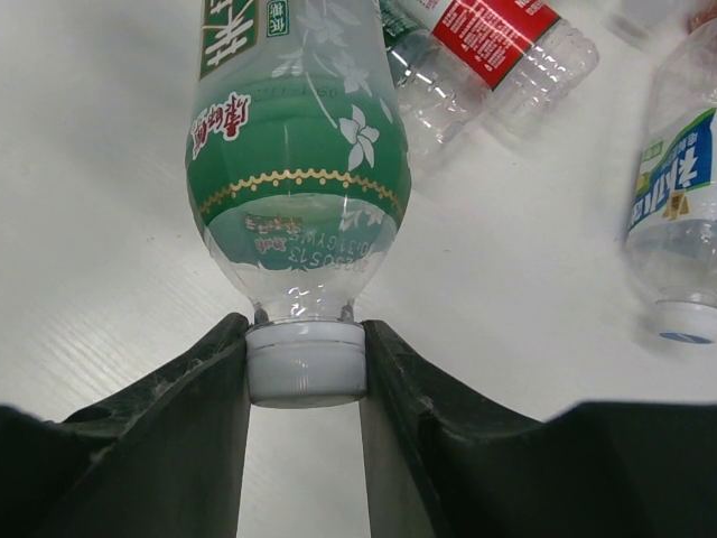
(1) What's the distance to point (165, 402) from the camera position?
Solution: About 7.5 cm.
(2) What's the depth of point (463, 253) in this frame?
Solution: About 32.6 cm.
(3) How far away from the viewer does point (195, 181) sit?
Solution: About 11.9 cm.
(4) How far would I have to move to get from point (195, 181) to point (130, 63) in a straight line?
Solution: About 26.3 cm.
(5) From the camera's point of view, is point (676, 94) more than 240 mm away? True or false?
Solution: True.
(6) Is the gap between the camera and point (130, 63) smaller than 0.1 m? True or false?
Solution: False.
